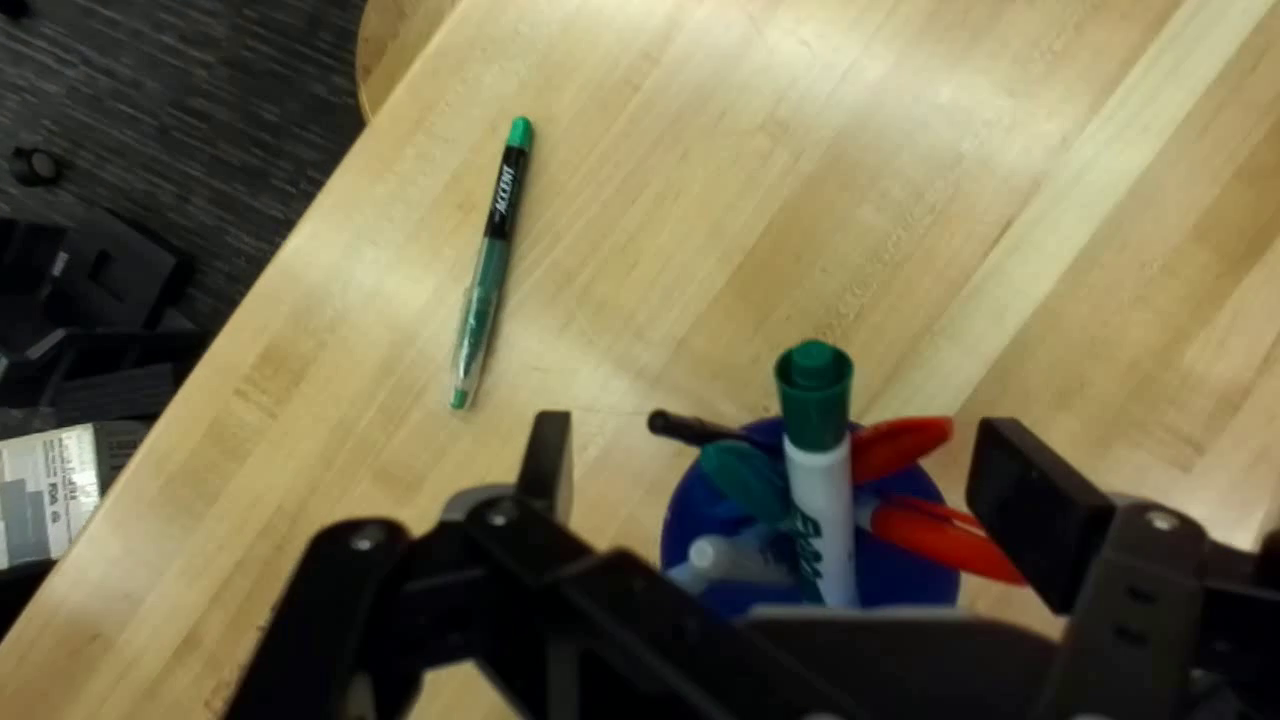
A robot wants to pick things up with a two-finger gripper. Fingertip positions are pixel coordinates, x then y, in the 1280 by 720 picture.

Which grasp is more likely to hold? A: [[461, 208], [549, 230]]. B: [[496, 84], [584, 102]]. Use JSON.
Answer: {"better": "A", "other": "misses"}

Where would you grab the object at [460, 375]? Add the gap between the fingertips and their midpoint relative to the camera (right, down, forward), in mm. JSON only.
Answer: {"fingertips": [[461, 256], [529, 271]], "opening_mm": 34, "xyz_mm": [-67, -44, 335]}

